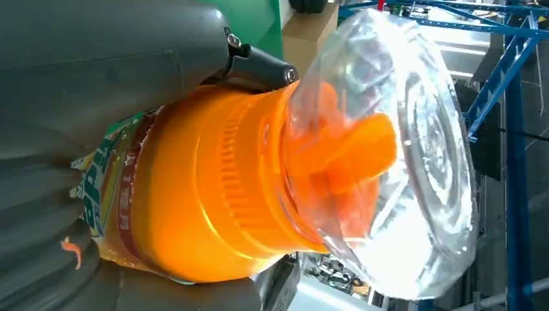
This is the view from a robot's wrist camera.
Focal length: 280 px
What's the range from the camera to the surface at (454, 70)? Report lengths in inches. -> 190.6
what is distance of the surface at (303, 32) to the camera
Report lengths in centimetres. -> 79.2
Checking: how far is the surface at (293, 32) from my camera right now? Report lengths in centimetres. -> 79.7
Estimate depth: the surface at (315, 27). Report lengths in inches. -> 31.3
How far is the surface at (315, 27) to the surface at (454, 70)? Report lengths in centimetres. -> 516.7
